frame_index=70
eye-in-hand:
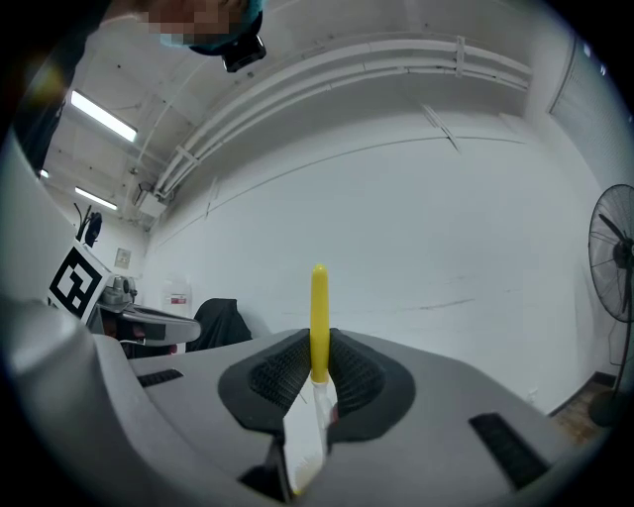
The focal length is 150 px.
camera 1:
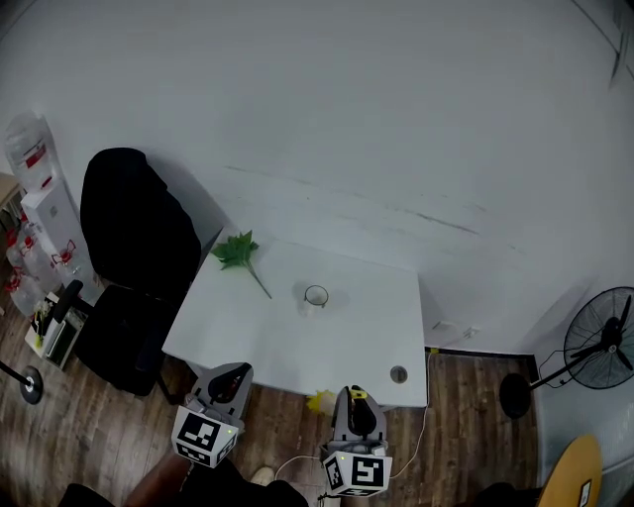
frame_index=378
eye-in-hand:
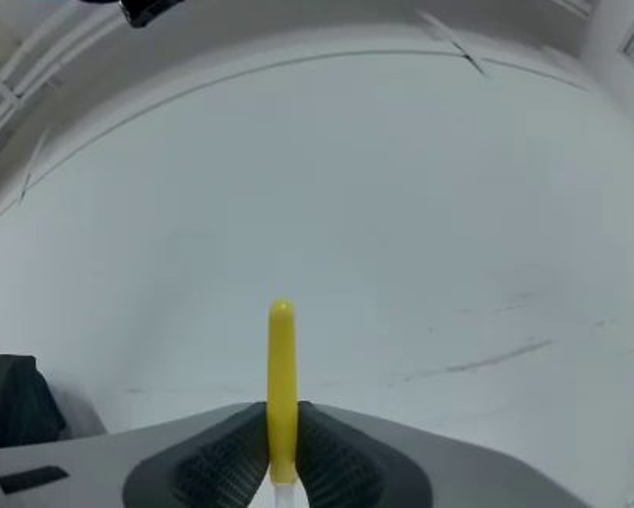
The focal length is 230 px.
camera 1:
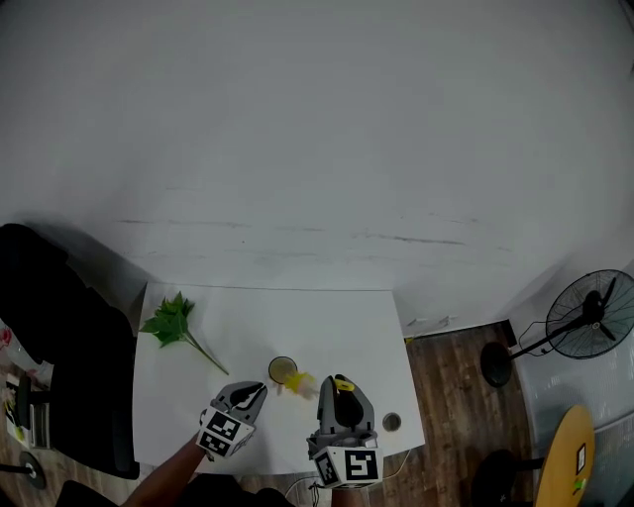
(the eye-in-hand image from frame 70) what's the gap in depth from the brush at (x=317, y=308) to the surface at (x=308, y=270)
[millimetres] About 788mm
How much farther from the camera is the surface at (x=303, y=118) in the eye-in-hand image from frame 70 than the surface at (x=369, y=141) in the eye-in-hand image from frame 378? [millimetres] 818mm
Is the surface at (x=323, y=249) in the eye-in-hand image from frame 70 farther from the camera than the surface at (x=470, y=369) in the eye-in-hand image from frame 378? Yes
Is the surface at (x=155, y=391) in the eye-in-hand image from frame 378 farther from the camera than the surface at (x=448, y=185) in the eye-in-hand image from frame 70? No
